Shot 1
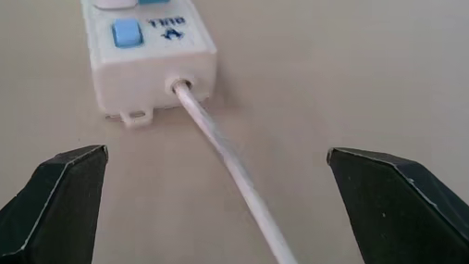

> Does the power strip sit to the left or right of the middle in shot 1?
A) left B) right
A
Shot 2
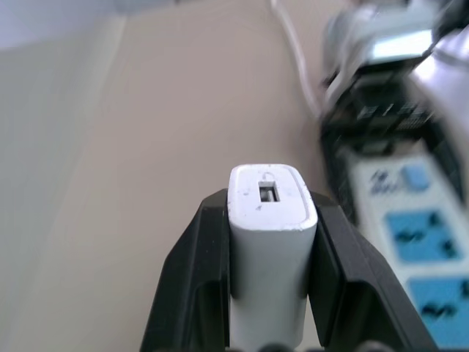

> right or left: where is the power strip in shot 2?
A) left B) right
B
